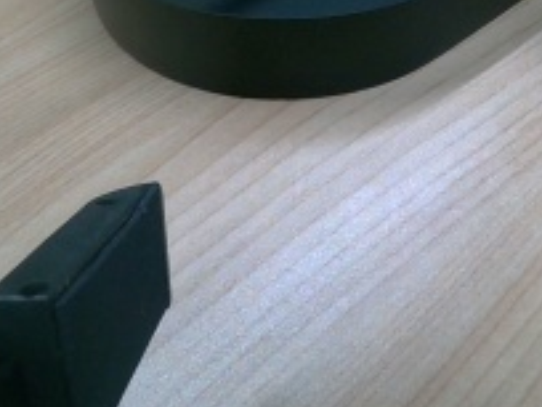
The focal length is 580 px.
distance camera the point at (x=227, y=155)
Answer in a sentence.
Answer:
From the viewpoint of this photo, the point at (x=227, y=155) is 6.7in away.
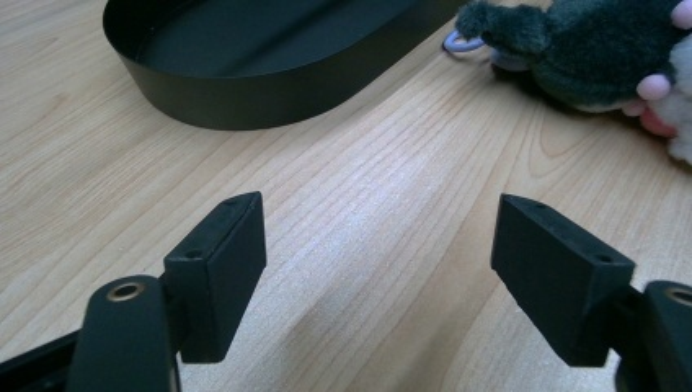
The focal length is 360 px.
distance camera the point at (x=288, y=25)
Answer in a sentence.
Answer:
From the viewpoint of this photo, the point at (x=288, y=25) is 8.7in away.
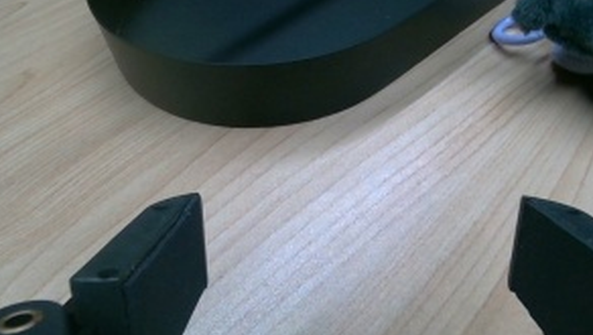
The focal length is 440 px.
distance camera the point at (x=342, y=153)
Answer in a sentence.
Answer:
From the viewpoint of this photo, the point at (x=342, y=153) is 6.6in away.
